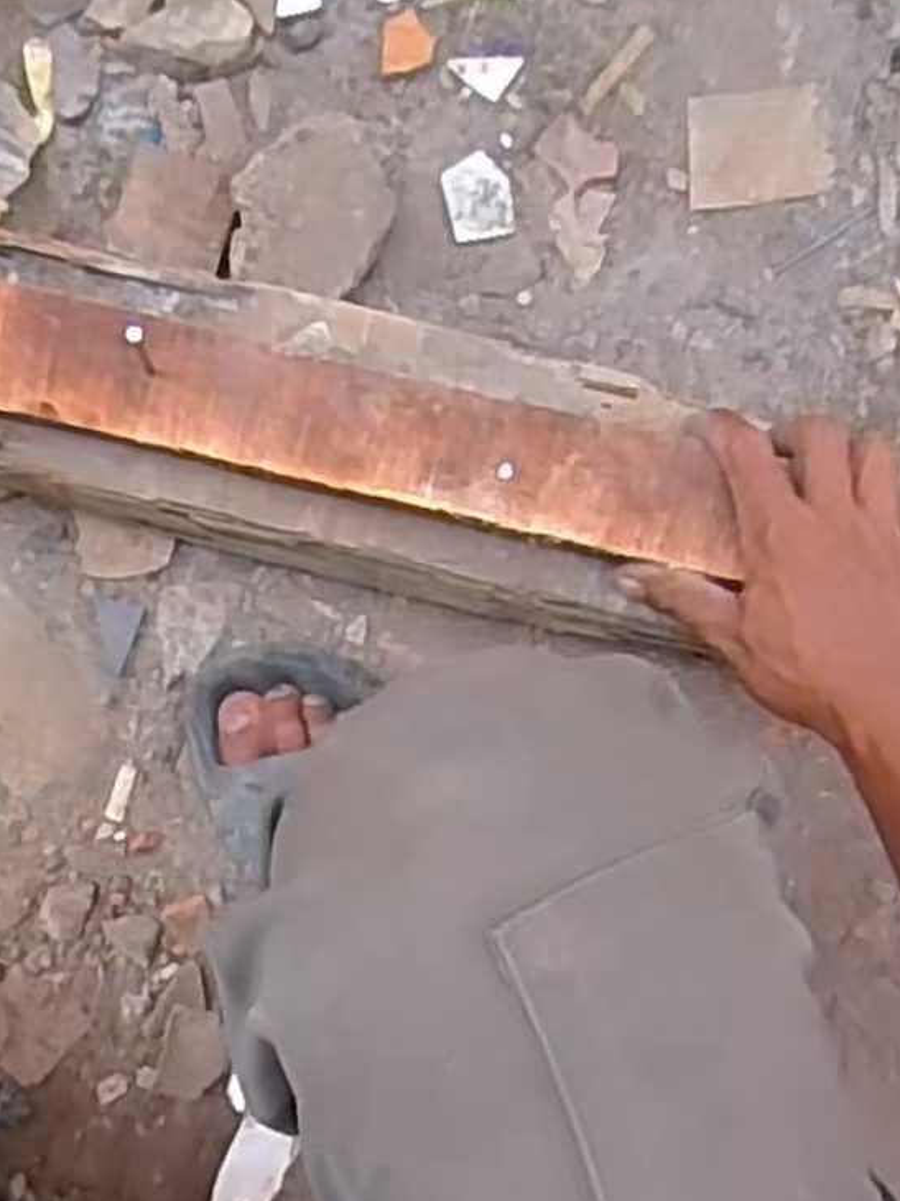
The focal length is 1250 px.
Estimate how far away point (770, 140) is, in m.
0.67
